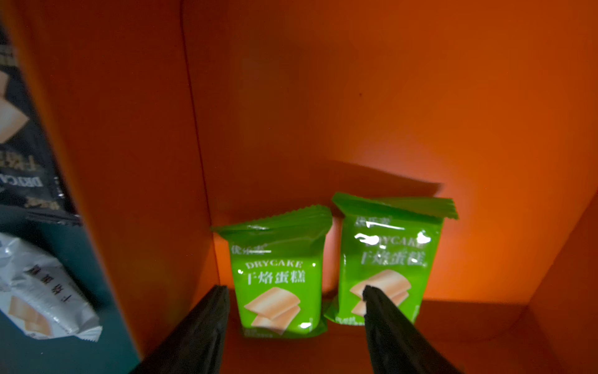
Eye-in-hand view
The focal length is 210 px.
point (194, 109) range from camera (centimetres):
9.2
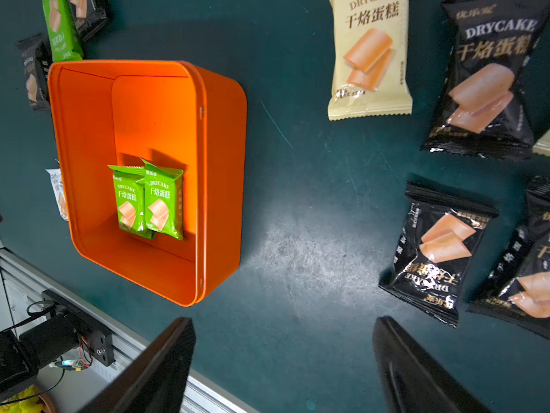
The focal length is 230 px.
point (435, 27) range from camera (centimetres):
14.4
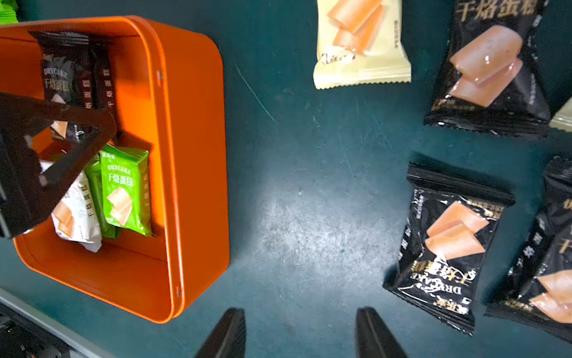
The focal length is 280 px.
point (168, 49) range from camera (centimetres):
15.8
